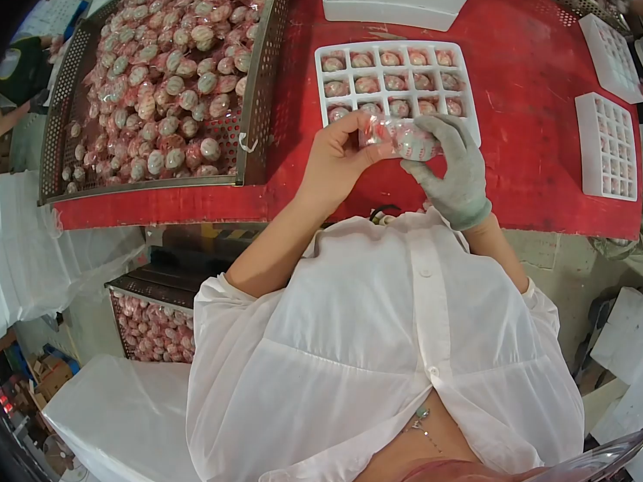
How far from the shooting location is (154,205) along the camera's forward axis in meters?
0.640

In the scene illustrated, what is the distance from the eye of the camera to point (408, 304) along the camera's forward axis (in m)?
0.208

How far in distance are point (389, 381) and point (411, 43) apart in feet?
1.973

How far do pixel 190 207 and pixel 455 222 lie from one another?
611 mm

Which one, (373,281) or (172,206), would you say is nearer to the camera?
(373,281)

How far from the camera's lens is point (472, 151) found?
237mm

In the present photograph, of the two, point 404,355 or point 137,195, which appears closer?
point 404,355

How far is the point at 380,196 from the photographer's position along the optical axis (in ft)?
1.880

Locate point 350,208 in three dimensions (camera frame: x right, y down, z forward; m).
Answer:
(0.061, -0.068, 0.565)

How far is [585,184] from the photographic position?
0.473m

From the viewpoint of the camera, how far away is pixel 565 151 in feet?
1.602

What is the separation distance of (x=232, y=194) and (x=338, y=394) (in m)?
0.543

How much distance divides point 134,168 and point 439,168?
65.4cm

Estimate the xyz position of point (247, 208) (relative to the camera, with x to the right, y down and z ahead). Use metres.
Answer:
(-0.176, -0.077, 0.613)

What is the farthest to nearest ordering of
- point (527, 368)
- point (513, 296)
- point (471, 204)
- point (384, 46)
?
point (384, 46), point (471, 204), point (513, 296), point (527, 368)

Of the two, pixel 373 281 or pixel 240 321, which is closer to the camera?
pixel 373 281

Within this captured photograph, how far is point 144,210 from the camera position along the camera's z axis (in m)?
0.659

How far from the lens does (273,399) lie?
16.9 centimetres

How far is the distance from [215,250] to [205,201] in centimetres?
85.8

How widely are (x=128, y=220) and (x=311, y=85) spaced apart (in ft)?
2.211

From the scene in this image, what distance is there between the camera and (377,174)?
0.569 meters

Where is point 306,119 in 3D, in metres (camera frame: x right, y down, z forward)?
(-0.041, -0.277, 0.569)

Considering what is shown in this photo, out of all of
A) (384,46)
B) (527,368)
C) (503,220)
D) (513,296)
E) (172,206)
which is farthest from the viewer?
(172,206)
